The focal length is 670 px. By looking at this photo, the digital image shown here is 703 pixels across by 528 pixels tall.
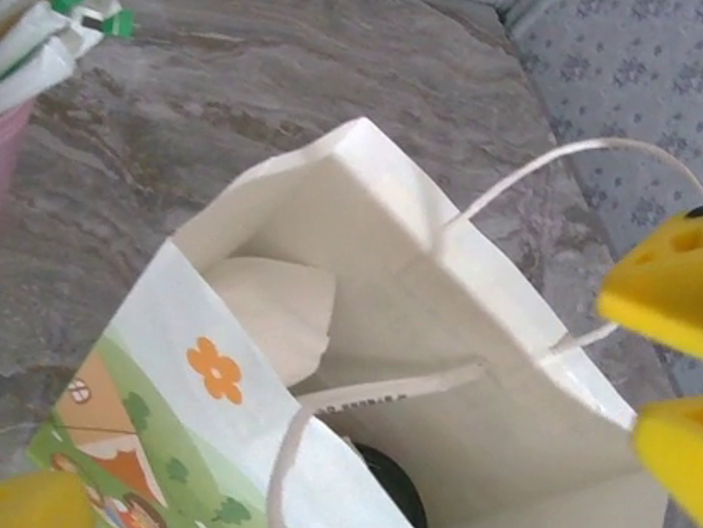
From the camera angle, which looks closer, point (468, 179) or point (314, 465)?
point (314, 465)

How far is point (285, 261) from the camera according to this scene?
35.6 cm

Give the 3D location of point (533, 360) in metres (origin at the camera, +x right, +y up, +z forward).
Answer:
(0.086, -0.045, 0.309)

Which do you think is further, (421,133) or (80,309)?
(421,133)

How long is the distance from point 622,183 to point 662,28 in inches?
7.94

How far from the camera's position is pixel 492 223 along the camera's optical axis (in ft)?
2.35

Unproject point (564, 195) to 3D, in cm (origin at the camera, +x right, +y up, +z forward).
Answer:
(26.5, 8.6, 81.2)

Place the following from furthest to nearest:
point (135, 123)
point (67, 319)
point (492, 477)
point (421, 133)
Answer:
point (421, 133) → point (135, 123) → point (67, 319) → point (492, 477)

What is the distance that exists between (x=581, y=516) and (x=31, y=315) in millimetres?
350

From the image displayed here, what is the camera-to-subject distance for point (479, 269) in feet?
0.99

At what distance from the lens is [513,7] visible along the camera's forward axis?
3.135 ft

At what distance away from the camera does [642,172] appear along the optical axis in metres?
0.84

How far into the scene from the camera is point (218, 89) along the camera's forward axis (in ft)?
1.98

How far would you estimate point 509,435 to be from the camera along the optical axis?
33.9 centimetres

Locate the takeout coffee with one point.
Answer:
(388,493)

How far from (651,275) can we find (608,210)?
2.493 feet

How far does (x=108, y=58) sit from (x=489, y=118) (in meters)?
0.44

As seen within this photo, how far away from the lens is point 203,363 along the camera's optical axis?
228mm
